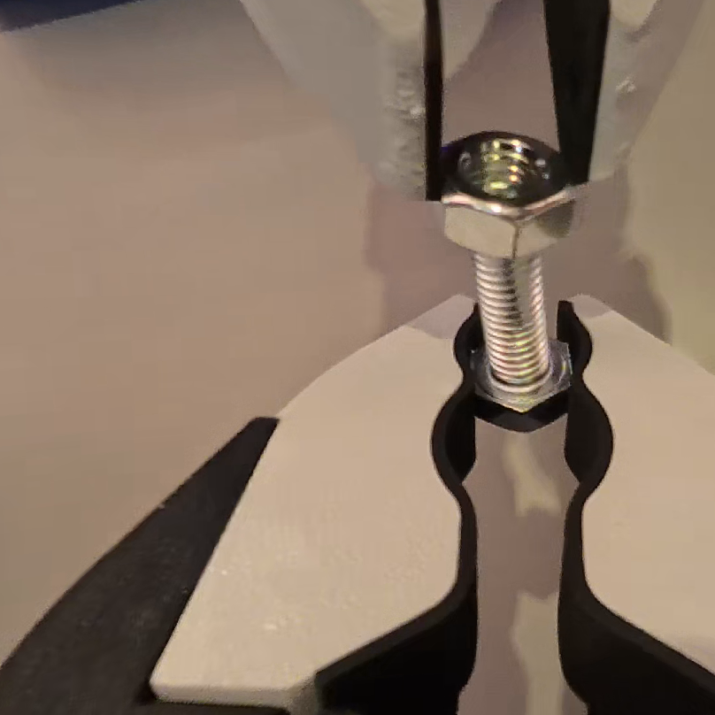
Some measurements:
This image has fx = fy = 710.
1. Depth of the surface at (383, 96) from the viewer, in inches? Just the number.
3.0
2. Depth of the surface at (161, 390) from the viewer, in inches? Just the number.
11.7
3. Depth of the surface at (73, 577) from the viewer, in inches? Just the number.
11.3
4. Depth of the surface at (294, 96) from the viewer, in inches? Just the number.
12.5
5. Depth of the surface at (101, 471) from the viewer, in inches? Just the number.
11.6
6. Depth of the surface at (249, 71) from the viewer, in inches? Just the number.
13.0
